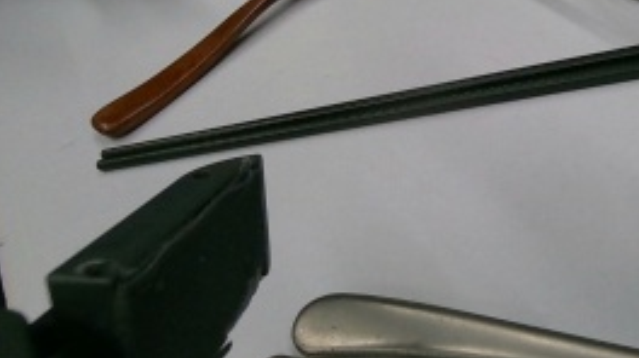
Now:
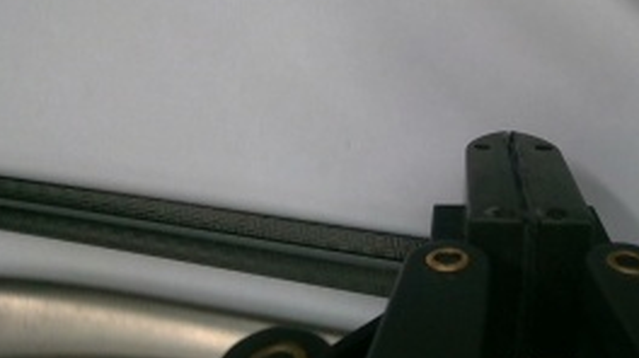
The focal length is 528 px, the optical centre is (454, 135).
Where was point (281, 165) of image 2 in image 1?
[570, 232]
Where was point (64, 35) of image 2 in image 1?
[405, 147]
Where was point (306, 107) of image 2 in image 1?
[582, 195]
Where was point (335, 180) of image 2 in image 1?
[612, 243]
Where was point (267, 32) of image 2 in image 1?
[546, 148]
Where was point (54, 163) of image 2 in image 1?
[404, 224]
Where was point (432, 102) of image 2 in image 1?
out of view
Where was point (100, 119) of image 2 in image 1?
[434, 198]
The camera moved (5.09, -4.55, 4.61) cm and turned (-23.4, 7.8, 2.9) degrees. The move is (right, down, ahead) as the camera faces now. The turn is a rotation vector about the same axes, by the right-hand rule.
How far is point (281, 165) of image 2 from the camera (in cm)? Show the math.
In image 1: (570, 232)
Lens distortion: small
Without the rotation = (570, 232) rotated by (23.4, -7.8, -2.9) degrees = (496, 9)
Disparity in x = 496 - 281 = 215 px
Pixels from centre = 496 - 454 = 42 px
Depth = (focal length * move right - pixels from centre * move ahead) / disparity = (528 * 5.09 - 42 * 4.61) / 215 = (2687.52 - 193.62) / 215 = 2493.9 / 215 = 11.6 cm
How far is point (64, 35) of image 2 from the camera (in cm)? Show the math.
In image 1: (405, 147)
Lens distortion: small
Without the rotation = (405, 147) rotated by (23.4, -7.8, -2.9) degrees = (318, -77)
Disparity in x = 318 - 64 = 254 px
Pixels from centre = 318 - 454 = -136 px
Depth = (focal length * move right - pixels from centre * move ahead) / disparity = (528 * 5.09 - (-136) * 4.61) / 254 = (2687.52 - (-626.96)) / 254 = 3314.48 / 254 = 13.0 cm
